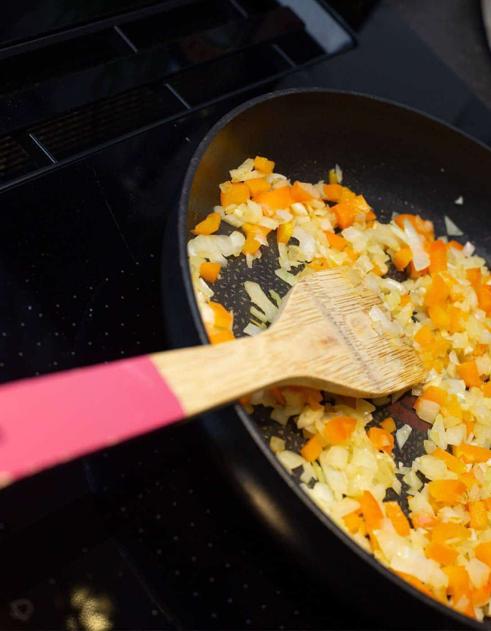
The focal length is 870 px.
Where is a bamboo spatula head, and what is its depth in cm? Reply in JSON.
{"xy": [343, 339], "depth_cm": 35.3}
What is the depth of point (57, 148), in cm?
39.8
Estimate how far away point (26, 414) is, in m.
0.26
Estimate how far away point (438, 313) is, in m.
0.42
